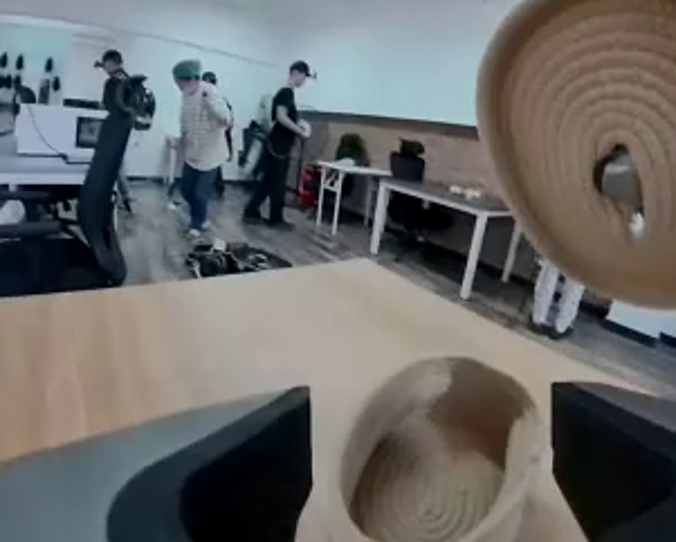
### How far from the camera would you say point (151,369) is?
Point (151,369) sits 37.6 centimetres from the camera.

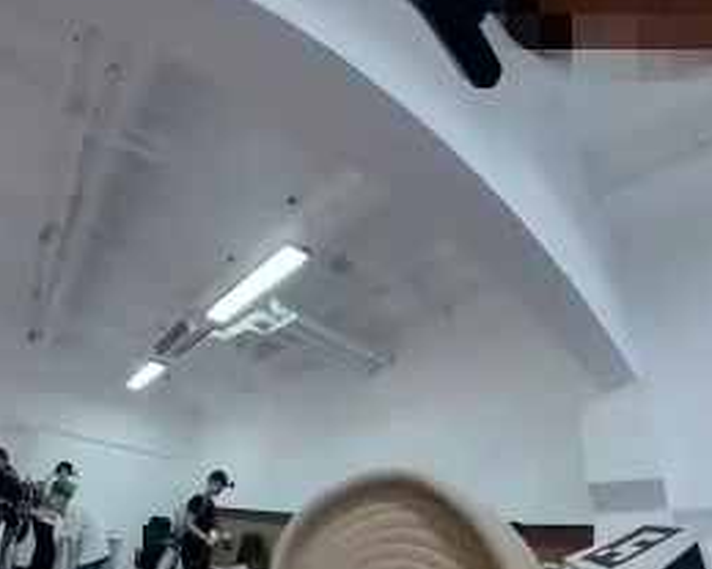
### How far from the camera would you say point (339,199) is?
Point (339,199) sits 283.5 centimetres from the camera.

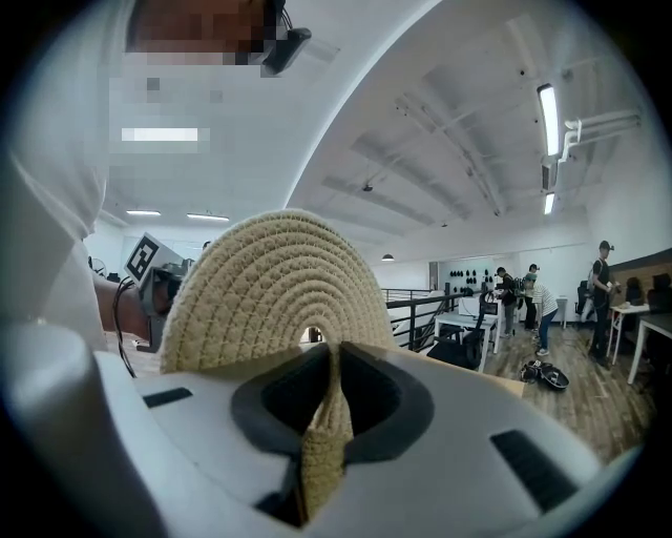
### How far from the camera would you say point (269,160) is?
Point (269,160) sits 274.1 centimetres from the camera.

